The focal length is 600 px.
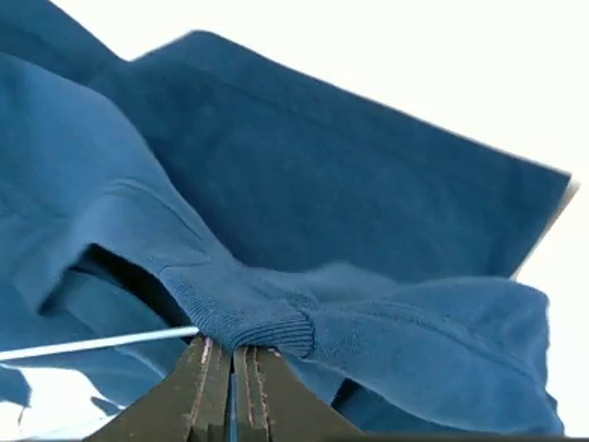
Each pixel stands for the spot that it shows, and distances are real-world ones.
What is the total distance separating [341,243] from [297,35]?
12.8cm

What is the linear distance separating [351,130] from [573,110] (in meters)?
0.128

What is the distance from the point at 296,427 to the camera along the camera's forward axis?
0.080m

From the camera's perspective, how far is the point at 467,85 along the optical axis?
0.367 meters

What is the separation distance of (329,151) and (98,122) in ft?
0.474

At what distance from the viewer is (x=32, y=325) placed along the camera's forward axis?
293 millimetres

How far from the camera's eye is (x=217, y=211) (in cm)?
36.9

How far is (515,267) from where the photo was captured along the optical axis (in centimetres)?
35.9

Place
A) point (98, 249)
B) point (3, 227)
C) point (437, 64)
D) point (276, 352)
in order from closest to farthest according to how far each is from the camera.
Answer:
point (276, 352)
point (98, 249)
point (3, 227)
point (437, 64)

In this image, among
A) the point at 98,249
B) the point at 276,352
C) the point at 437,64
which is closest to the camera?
the point at 276,352

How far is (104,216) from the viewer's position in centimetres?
23.8

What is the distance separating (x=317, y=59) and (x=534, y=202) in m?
0.153

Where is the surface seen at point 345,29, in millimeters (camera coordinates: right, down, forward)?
(29, -113, 365)

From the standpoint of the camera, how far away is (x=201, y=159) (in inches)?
14.56

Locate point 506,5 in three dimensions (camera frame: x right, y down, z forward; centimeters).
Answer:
(12.1, -12.4, 36.3)

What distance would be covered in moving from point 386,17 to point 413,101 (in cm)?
5.2

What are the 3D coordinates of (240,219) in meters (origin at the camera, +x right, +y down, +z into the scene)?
(-0.034, -0.001, 0.369)

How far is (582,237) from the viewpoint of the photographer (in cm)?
37.0

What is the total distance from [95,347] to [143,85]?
0.552 feet

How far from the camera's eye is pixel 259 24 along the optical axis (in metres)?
0.366

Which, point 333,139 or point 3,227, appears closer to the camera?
point 3,227

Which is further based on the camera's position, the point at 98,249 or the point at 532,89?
the point at 532,89

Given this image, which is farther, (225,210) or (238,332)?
(225,210)
